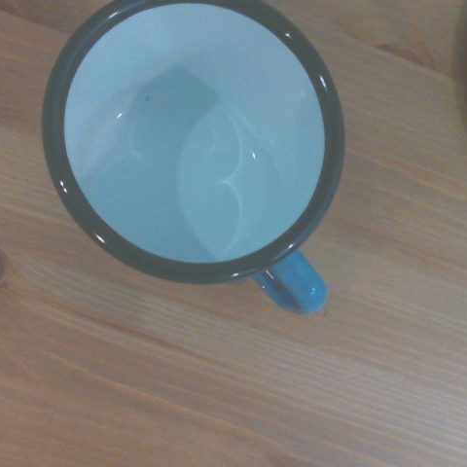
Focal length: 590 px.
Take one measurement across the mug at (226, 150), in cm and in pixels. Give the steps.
Real span: about 9.1 cm
Edge pixels: (42, 129), (342, 164)
Apparent span = sqrt((342 - 42)^2 + (164 - 129)^2) = 302 px
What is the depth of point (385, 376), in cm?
26.3
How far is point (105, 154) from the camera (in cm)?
24.7
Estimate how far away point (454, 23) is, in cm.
28.2
